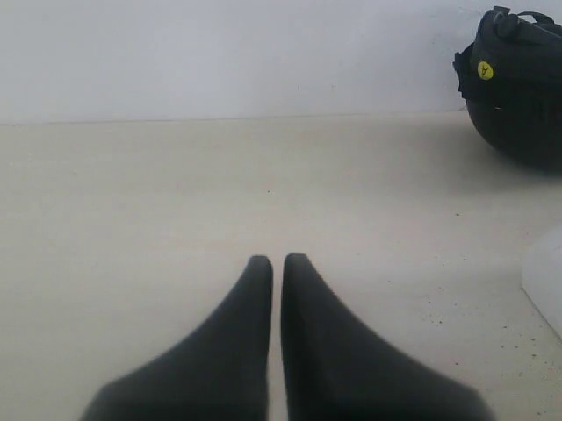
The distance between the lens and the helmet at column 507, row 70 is 44.5 cm.
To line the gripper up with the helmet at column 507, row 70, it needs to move 23.2 cm to the right.
